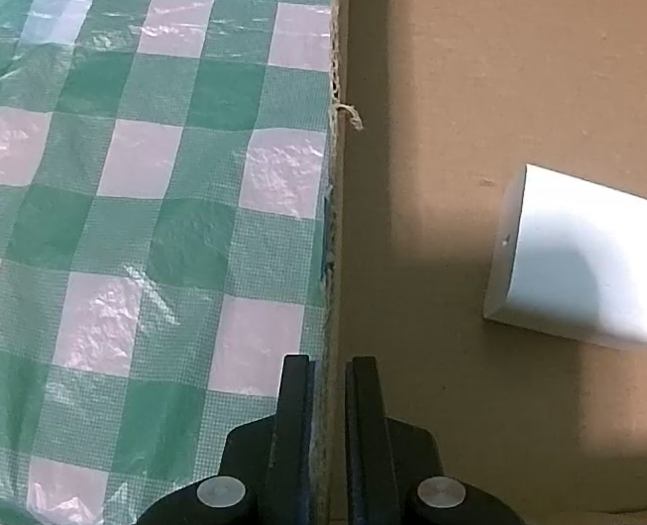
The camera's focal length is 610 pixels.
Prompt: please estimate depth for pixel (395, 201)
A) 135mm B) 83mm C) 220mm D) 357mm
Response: C) 220mm

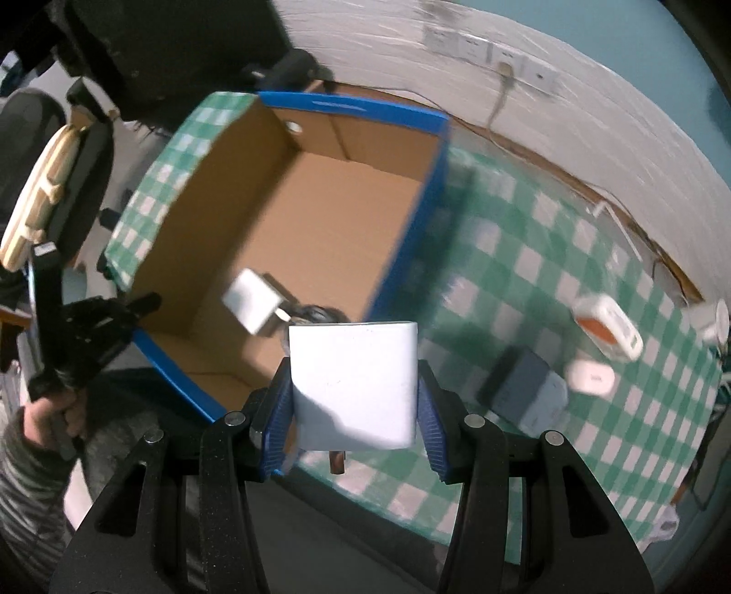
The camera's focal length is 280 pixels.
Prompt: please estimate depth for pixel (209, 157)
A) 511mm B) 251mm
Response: B) 251mm

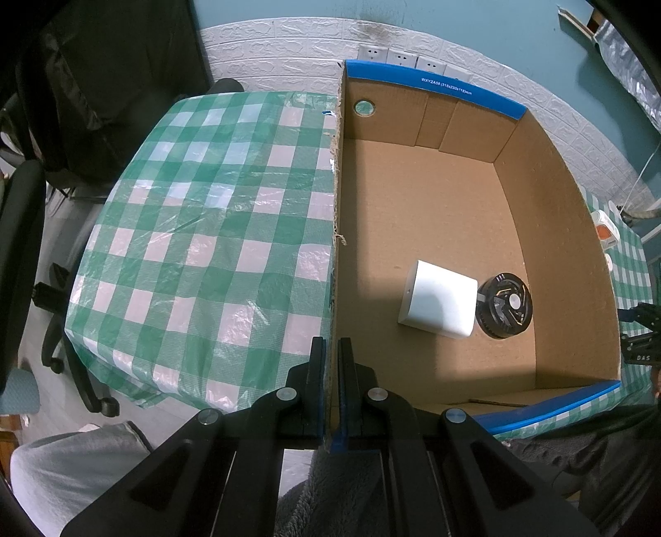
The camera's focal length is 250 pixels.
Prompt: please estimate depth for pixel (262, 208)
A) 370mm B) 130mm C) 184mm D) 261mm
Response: D) 261mm

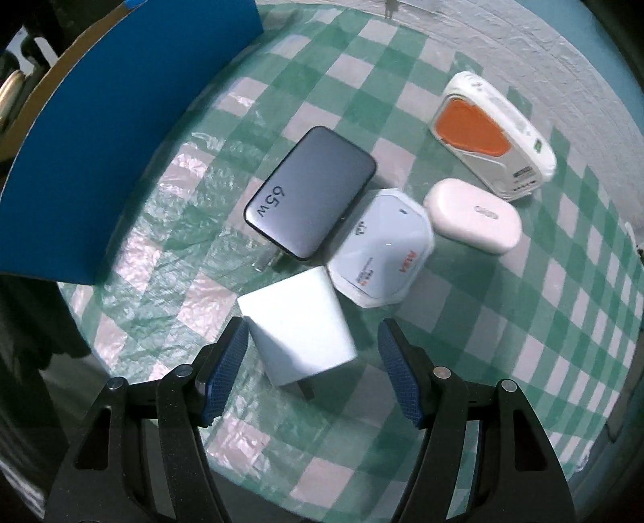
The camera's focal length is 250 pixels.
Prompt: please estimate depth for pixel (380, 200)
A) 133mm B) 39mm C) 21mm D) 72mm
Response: A) 133mm

